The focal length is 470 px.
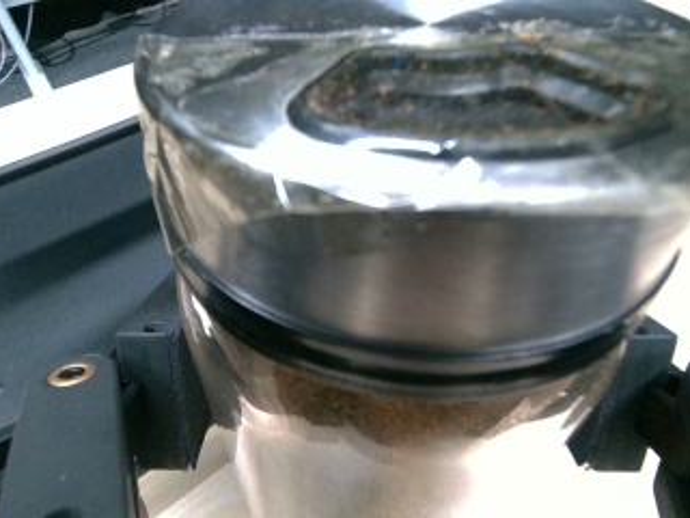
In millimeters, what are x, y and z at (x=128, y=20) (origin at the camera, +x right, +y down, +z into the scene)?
(-851, -936, 1803)

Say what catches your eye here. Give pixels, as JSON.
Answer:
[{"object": "lid", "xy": [436, 162]}]

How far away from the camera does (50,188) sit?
0.237 metres

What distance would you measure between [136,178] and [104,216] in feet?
0.096

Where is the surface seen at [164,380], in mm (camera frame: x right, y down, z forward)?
(-29, 19, 74)

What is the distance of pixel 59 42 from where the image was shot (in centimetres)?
168.5

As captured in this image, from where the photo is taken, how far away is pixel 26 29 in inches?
62.27

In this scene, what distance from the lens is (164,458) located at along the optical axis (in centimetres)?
7.7

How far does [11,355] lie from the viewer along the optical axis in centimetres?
17.7

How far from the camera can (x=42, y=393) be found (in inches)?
2.47

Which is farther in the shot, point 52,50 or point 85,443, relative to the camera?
point 52,50

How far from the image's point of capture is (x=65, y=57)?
5.423 ft

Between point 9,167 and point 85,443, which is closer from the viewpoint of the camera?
point 85,443

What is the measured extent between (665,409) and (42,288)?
21.9 centimetres

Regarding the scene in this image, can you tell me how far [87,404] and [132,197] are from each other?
191mm

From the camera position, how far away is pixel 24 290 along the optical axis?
196 millimetres

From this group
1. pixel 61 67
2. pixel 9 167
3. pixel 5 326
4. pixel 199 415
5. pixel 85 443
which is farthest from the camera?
pixel 61 67
